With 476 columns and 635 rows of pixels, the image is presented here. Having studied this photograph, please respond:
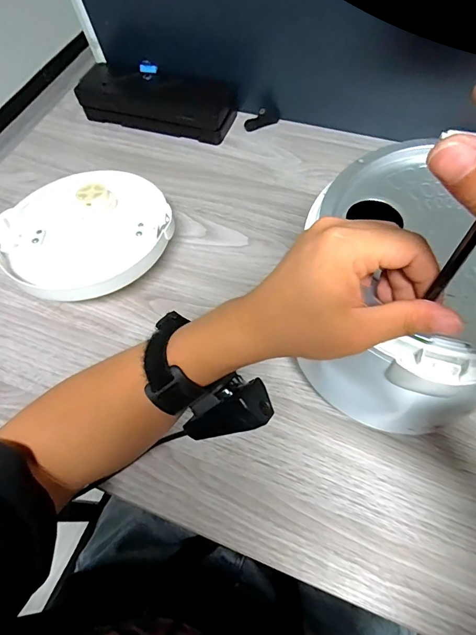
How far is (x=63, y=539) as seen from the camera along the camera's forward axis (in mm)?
614

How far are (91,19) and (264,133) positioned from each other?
0.30 m

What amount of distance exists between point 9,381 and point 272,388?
0.29 meters

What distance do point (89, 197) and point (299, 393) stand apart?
351 mm

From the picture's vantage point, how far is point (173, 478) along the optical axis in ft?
1.25

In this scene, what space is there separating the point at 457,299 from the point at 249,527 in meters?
0.26

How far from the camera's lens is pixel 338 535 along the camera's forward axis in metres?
0.35

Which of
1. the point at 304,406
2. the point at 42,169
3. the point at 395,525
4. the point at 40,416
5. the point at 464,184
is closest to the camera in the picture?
the point at 464,184

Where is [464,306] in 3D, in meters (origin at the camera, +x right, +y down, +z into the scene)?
(0.147, -0.007, 0.254)

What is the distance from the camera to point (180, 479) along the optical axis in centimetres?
37.9

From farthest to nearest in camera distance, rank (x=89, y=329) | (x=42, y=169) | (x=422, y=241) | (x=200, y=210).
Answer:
(x=42, y=169)
(x=200, y=210)
(x=89, y=329)
(x=422, y=241)

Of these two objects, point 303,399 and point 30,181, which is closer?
point 303,399

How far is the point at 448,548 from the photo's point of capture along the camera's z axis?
1.121 ft

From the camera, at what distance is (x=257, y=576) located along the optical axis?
492 millimetres

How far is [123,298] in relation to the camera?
47.5 centimetres

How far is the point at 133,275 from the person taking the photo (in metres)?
0.44

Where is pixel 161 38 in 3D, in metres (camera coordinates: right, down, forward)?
(-0.119, -0.434, 0.611)

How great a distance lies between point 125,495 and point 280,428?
0.542 ft

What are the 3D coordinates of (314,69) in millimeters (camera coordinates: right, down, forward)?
(130, -423, 668)

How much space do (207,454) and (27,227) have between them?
362mm

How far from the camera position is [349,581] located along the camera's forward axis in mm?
336

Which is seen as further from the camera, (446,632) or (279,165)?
(279,165)
